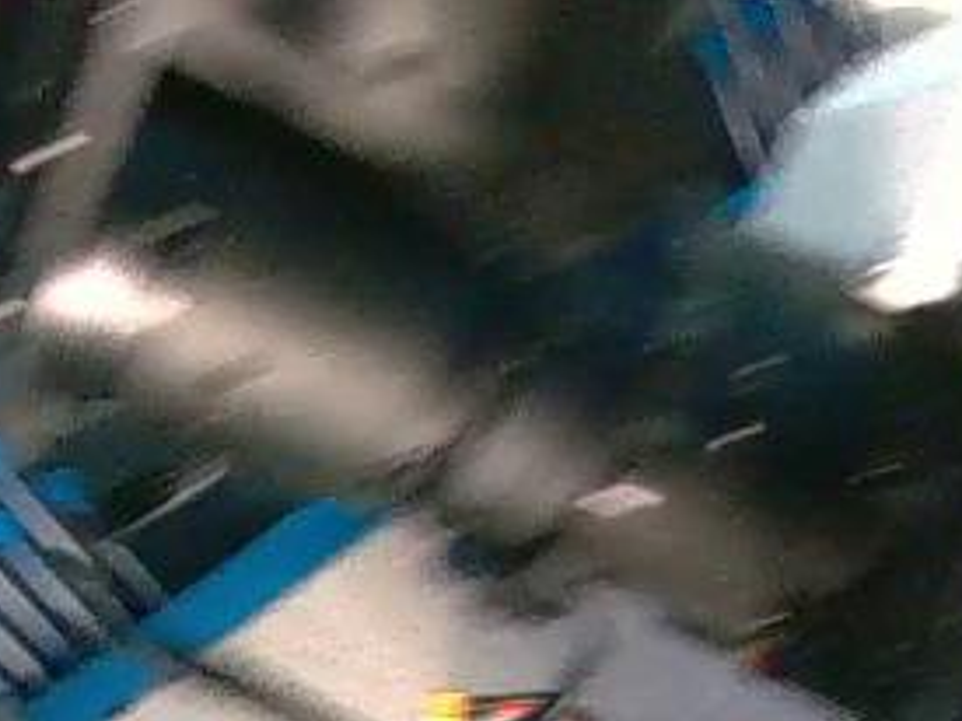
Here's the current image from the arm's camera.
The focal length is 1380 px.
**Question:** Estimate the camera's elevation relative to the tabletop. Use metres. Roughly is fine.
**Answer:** 0.41 m.

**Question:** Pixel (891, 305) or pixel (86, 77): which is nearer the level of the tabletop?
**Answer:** Pixel (891, 305).

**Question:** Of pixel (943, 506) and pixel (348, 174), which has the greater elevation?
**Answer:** Pixel (348, 174).

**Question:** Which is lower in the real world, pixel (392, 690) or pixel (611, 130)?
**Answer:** Pixel (392, 690).

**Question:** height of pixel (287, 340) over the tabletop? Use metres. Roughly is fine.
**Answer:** 0.34 m.

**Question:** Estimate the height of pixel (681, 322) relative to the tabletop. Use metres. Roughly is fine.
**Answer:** 0.32 m.

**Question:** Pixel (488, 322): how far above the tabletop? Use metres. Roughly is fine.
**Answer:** 0.33 m.

